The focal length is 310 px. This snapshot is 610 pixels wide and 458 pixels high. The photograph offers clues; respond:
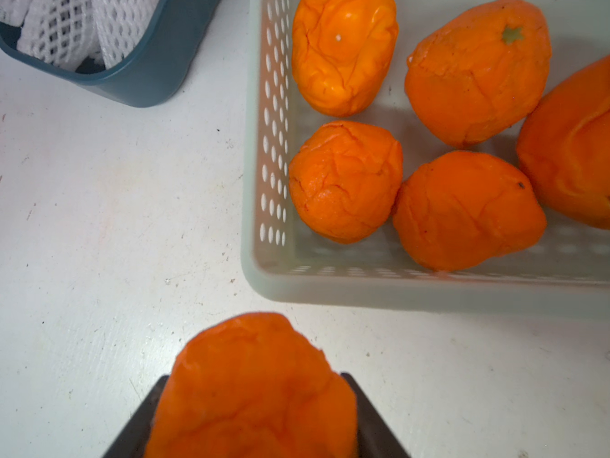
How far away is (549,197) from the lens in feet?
0.568

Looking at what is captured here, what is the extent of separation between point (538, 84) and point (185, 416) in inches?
7.93

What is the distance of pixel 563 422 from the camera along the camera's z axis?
0.655ft

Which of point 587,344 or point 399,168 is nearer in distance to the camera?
point 399,168

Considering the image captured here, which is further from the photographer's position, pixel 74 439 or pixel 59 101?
pixel 59 101

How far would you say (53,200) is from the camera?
25.4 cm

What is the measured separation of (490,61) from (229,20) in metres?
0.200

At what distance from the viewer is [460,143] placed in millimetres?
195

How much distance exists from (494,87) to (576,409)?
17.2 cm

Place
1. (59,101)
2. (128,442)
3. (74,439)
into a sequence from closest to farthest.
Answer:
(128,442)
(74,439)
(59,101)

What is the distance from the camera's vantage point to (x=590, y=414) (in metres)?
0.199

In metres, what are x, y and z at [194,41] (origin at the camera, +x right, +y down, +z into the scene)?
(-0.091, -0.143, 0.234)

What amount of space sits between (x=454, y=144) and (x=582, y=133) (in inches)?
2.15

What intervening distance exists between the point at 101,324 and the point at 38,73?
250mm

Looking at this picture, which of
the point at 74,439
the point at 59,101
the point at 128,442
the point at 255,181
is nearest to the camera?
the point at 128,442

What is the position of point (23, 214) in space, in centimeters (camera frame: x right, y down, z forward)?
(-27.2, -1.3, 25.7)

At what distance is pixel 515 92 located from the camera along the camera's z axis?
16.5cm

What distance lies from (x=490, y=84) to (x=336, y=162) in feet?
0.261

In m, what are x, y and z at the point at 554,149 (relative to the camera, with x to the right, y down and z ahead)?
(0.112, -0.034, 0.159)

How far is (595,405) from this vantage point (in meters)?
0.199

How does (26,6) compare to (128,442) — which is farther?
(26,6)

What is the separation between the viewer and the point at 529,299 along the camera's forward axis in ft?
0.430

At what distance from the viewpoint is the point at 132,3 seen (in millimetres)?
181
